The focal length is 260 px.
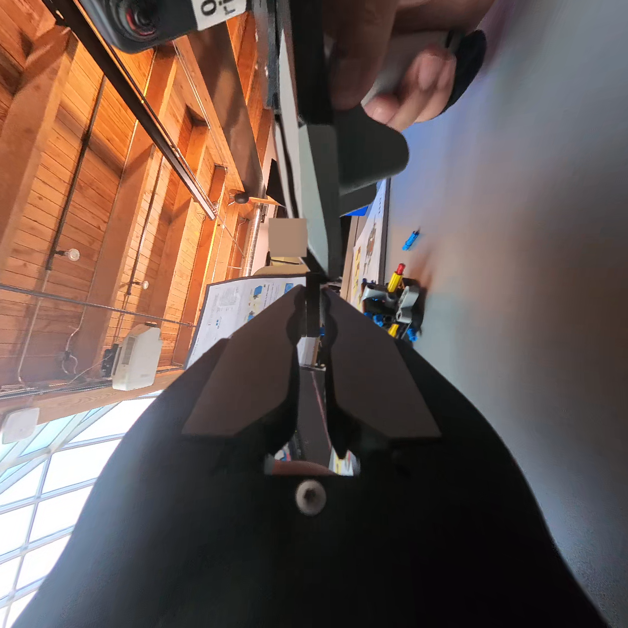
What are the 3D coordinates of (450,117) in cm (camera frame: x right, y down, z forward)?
(10.0, -14.4, 19.4)

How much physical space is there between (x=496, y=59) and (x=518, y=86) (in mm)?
41

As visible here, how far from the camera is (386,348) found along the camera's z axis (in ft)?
0.30

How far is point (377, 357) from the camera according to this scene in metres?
0.09

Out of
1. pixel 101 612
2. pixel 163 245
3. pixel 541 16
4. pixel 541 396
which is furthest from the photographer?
pixel 163 245

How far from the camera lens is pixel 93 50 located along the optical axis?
7.788ft

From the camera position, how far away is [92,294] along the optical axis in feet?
10.55

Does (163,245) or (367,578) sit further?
(163,245)

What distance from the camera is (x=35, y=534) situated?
4817 mm

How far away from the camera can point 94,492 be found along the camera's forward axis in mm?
54

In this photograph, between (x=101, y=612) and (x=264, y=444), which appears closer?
(x=101, y=612)

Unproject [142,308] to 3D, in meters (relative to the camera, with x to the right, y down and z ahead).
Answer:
(-2.815, -0.094, 4.331)

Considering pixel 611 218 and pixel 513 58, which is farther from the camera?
pixel 513 58

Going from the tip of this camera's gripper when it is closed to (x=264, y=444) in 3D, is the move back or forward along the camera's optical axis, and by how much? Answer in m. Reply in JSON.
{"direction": "back", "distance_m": 0.083}

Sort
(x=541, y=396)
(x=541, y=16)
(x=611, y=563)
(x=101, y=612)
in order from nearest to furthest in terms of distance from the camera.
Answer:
(x=101, y=612) < (x=611, y=563) < (x=541, y=396) < (x=541, y=16)

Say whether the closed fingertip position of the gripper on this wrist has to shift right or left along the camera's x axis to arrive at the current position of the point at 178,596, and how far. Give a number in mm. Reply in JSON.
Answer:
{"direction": "left", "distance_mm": 20}

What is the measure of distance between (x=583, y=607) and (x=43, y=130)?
352.3 centimetres

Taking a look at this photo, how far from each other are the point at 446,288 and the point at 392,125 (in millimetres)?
103

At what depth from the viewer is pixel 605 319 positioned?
2.79 inches

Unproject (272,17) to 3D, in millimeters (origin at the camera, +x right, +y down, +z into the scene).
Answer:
(-18, -131, 117)

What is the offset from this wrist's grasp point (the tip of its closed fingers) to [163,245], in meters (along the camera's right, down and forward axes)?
(-2.685, -1.207, 4.545)

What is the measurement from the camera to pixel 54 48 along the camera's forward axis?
7.534ft

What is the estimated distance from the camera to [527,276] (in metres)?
0.10

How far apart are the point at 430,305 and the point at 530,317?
0.08 m

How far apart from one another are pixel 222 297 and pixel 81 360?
133.15 inches

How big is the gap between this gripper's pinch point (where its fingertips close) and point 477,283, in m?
0.08

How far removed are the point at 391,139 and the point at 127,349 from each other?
11.625 feet
